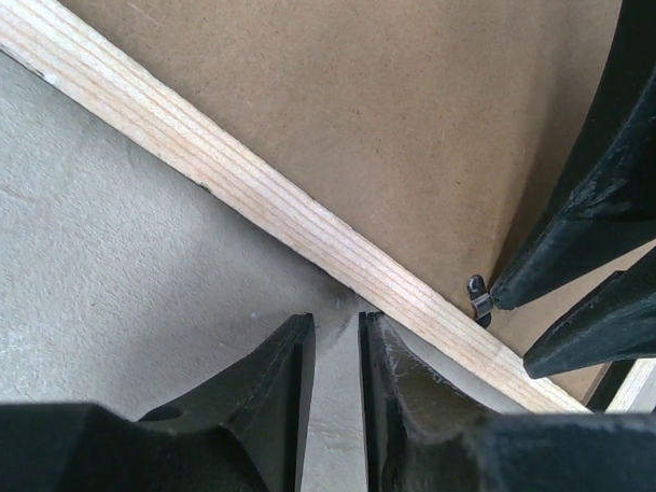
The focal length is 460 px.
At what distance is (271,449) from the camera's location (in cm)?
8.1

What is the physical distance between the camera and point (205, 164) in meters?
0.12

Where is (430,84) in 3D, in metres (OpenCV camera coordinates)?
(0.032, -0.050, 0.140)

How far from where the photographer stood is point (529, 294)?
0.16 m

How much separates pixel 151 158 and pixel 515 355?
0.14 meters

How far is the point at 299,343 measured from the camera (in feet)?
0.38

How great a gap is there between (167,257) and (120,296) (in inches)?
0.63

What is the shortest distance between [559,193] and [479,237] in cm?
3.2

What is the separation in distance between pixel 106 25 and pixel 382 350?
9.8 cm

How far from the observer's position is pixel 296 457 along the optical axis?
0.11 metres

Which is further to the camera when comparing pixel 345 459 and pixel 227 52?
pixel 345 459

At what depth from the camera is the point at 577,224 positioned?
5.40 inches

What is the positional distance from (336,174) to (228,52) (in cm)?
4.3

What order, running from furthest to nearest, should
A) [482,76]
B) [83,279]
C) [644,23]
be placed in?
1. [482,76]
2. [83,279]
3. [644,23]

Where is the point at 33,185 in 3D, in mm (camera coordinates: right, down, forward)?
(-71, -15, 117)

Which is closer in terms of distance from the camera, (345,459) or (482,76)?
(482,76)

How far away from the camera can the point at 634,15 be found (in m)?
0.11

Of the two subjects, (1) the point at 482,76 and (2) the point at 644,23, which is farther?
(1) the point at 482,76

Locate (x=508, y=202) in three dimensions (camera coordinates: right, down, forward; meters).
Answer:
(0.065, -0.015, 0.161)

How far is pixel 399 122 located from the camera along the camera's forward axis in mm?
139

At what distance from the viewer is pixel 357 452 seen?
0.17 meters

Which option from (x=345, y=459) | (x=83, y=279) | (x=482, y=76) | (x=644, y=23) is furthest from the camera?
(x=345, y=459)

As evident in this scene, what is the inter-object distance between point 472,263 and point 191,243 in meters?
0.09
